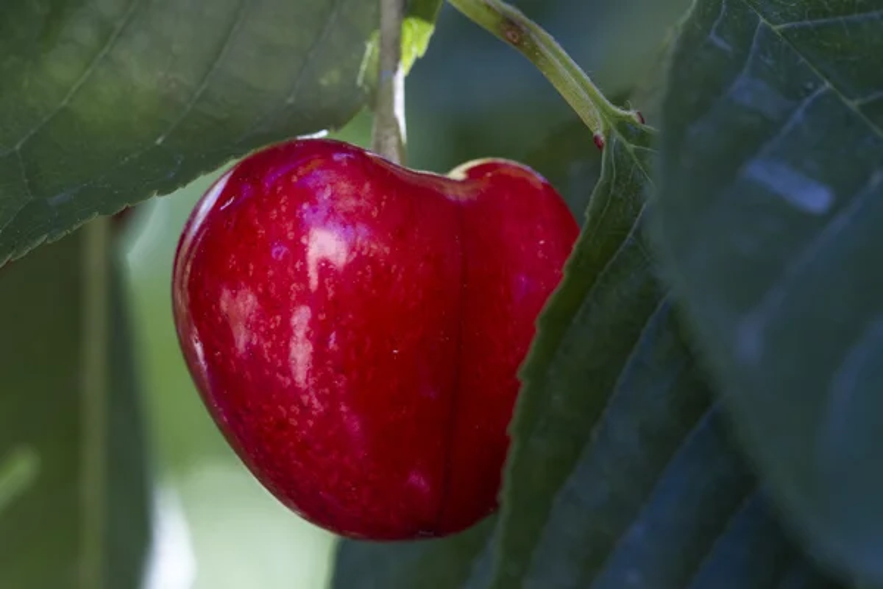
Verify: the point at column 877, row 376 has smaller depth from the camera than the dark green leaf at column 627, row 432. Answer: Yes.
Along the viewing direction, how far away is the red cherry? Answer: 0.110m.
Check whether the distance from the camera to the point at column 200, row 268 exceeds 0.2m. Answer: No.
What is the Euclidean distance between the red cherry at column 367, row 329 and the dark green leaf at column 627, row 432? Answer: 0.017m.
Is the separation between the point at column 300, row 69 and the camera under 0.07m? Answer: No.
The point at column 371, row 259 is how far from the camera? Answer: 0.109m.
